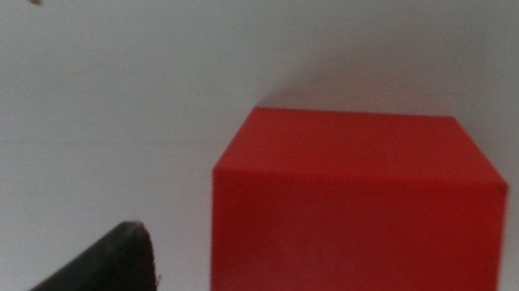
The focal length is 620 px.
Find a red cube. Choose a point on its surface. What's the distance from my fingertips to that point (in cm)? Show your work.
Where the fingertips would meet: at (336, 273), depth ≈ 11.9 cm
Red cube: at (360, 194), depth ≈ 9.6 cm
Forward = object depth - fingertip depth = 9.6 - 11.9 = -2.3 cm
Right of the fingertips ≈ 0.2 cm
Down from the fingertips ≈ -1.8 cm
Total distance = √(forward² + right² + down²) = √((-2.3)² + 0.2² + (-1.8)²) = 2.9 cm
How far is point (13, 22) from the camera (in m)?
0.147
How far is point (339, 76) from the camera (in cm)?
14.6
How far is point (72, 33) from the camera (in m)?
0.147
